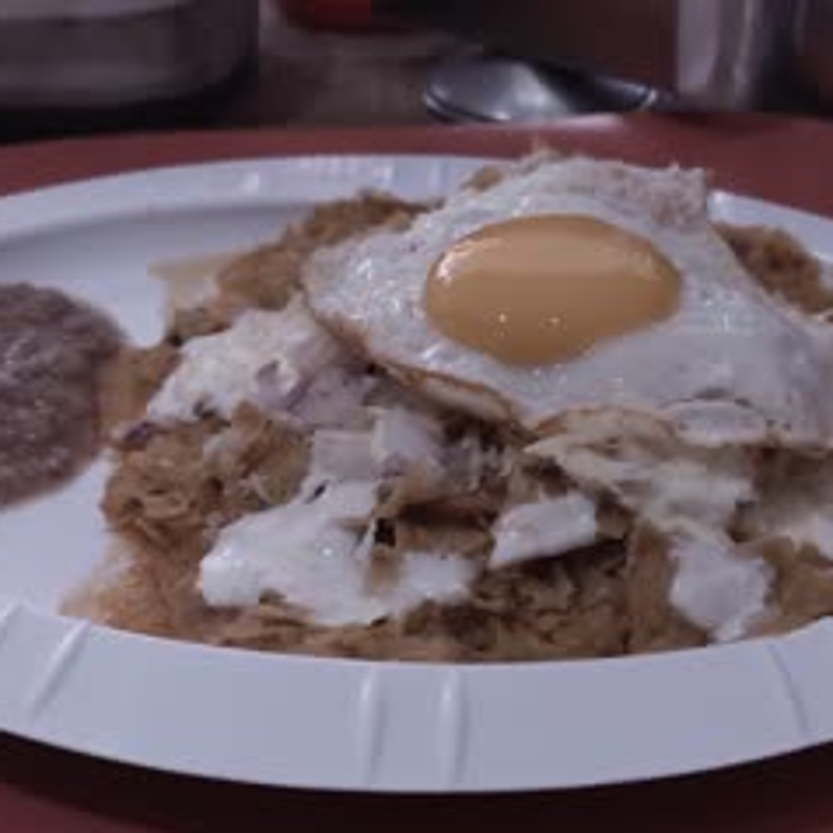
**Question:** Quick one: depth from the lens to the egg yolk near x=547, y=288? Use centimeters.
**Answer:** about 37.8 centimeters

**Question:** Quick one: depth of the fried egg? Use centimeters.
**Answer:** about 37.6 centimeters

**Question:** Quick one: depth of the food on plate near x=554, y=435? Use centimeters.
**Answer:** about 36.4 centimeters

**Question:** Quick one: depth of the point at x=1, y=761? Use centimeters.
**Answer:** about 33.1 centimeters

